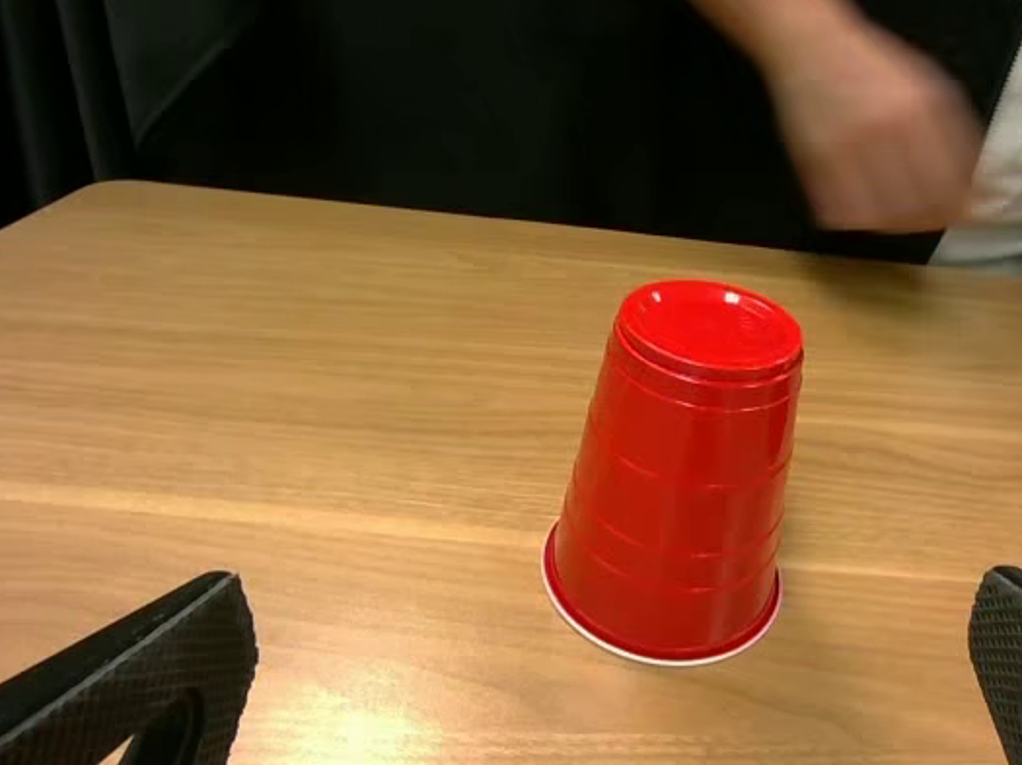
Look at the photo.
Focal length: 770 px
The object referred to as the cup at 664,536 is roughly 134 millimeters long.
